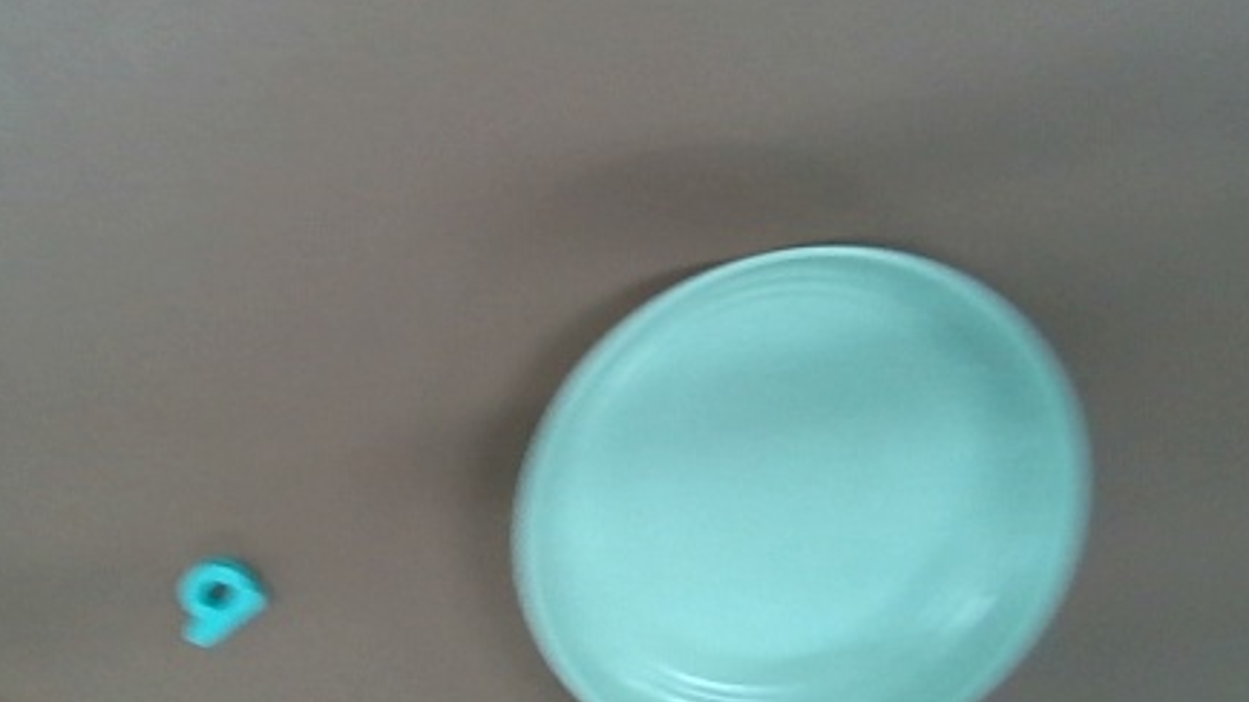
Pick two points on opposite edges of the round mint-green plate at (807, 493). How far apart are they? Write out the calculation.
Actual span ~ 20.0 cm
Edges: (516, 507), (1086, 507)
Span in pixels = 1086 - 516 = 570 px
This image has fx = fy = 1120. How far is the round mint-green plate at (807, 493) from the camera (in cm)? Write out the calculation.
Depth = focal length * actual span / span in pixels = 1120 * 20.0 / 570 = 39.3 cm
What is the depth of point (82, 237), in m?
0.37
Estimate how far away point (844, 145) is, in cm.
37.4
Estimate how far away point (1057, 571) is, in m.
0.39
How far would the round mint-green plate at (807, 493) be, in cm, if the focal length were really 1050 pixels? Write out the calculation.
Depth = focal length * actual span / span in pixels = 1050 * 20.0 / 570 = 36.8 cm
